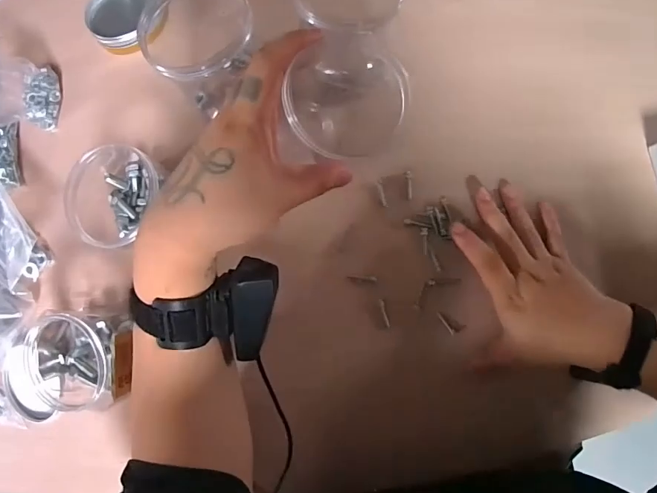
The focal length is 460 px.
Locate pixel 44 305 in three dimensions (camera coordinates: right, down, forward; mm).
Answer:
(-301, 59, 416)

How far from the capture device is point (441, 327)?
0.407 m

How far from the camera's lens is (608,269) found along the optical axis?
16.52 inches

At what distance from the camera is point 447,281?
1.346 ft

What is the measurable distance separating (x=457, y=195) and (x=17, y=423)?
0.532m

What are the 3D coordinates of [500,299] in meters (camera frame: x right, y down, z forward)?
(0.150, 0.046, 0.377)

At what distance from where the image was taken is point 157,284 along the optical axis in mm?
269

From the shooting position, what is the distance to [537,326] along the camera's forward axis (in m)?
0.351

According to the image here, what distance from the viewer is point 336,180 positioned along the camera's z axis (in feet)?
1.022

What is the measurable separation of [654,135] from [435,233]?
306 millimetres

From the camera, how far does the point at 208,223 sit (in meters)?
0.270

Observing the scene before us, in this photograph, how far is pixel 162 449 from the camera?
1.004 ft

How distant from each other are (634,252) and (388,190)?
10.94 inches

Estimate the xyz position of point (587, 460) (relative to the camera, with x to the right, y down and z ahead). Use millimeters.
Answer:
(389, 315, 551)

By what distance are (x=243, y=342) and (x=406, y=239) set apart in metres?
0.177

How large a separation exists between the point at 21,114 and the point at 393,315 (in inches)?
17.63

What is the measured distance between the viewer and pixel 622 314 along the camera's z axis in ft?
1.047
